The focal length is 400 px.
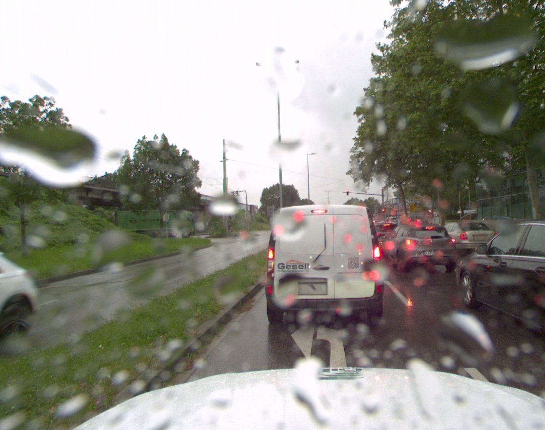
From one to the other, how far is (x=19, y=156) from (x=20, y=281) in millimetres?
14942

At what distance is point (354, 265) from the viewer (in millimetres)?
5479

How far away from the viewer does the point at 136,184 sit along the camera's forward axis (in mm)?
32696

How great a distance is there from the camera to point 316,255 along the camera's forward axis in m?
5.53

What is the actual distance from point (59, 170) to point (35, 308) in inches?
706

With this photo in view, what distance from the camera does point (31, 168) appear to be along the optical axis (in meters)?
20.1

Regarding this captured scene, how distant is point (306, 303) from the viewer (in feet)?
18.0

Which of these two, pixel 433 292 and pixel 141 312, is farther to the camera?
pixel 433 292

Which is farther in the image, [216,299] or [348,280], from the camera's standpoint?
[216,299]

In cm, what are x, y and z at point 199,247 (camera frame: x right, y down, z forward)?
(-524, 243, 3074)

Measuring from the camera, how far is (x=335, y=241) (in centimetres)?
553

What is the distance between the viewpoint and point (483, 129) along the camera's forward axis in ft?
62.6

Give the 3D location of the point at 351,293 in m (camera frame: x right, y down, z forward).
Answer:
(1.15, 1.10, 5.45)

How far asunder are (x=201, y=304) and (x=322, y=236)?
2.31 meters

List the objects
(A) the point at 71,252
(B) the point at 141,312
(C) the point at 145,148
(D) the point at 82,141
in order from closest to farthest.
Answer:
(B) the point at 141,312 → (D) the point at 82,141 → (A) the point at 71,252 → (C) the point at 145,148

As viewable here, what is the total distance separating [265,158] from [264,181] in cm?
33

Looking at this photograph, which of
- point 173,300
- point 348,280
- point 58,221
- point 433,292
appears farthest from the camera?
point 58,221

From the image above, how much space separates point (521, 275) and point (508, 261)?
0.39 metres

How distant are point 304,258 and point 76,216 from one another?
32.7 meters

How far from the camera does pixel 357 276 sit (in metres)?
5.44

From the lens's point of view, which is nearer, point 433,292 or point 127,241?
point 433,292

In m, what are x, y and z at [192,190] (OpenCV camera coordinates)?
(-6.55, -2.07, 34.92)

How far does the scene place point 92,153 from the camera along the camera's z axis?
2107 cm
